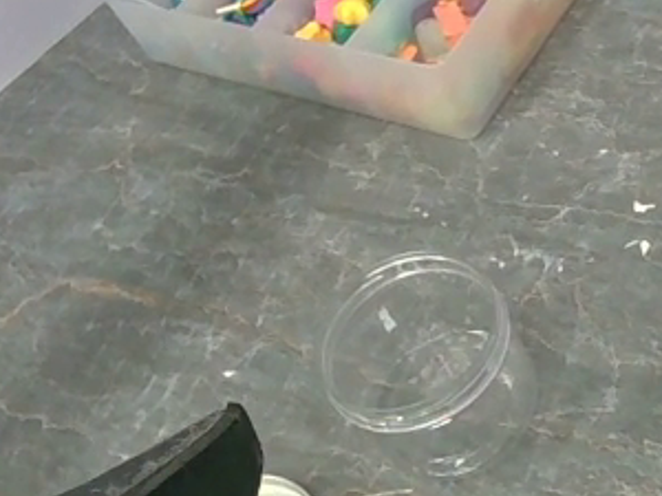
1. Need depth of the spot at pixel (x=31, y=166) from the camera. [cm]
About 70.2 centimetres from the camera.
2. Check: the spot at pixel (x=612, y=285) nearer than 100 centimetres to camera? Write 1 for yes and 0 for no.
1
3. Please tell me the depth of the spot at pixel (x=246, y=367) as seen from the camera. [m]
About 0.507 metres.
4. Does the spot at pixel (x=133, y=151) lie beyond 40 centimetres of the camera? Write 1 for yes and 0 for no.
1
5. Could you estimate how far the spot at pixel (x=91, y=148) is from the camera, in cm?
About 68.5 centimetres.
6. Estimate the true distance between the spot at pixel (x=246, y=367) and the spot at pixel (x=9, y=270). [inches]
approx 8.1 inches
